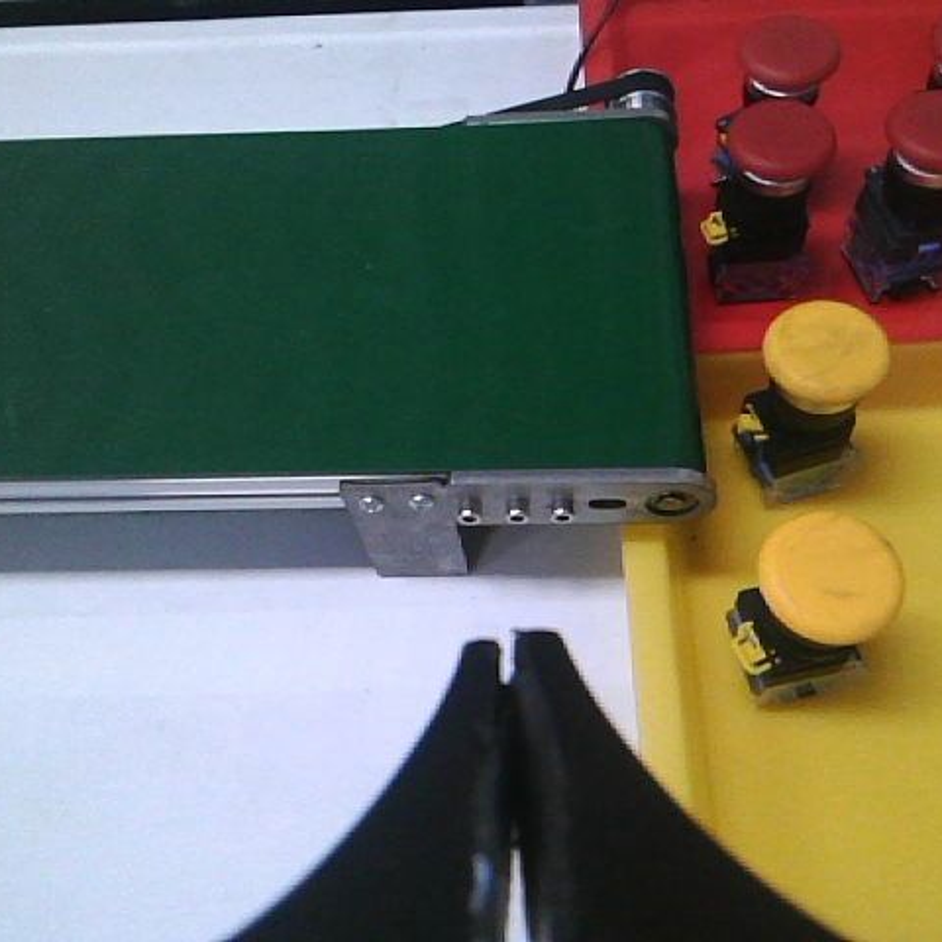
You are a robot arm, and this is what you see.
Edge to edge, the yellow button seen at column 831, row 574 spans 37 millimetres.
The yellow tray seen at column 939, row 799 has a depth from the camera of 303 millimetres.
